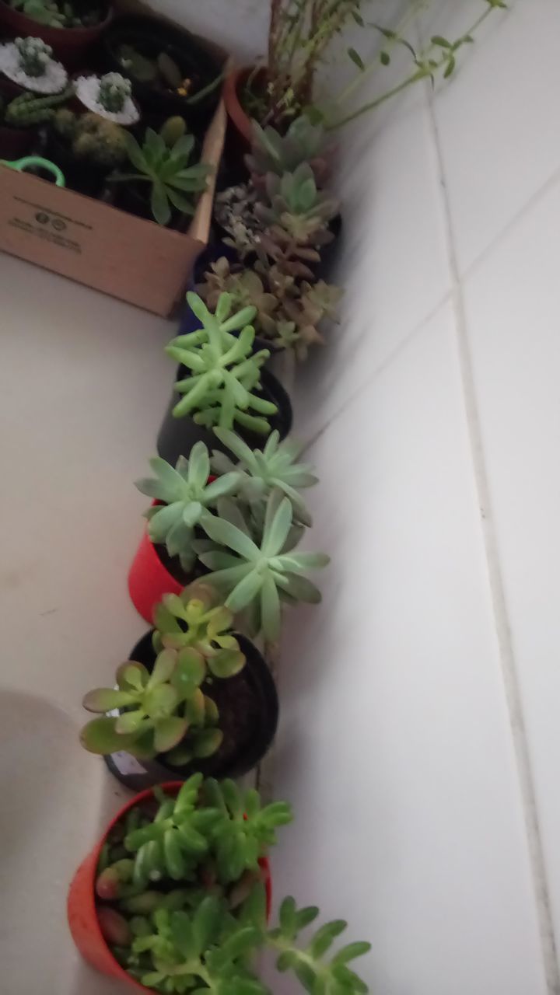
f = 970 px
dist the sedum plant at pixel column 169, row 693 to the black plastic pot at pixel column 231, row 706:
74mm
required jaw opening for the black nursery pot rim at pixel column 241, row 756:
97mm
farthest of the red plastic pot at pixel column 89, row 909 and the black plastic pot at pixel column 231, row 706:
the black plastic pot
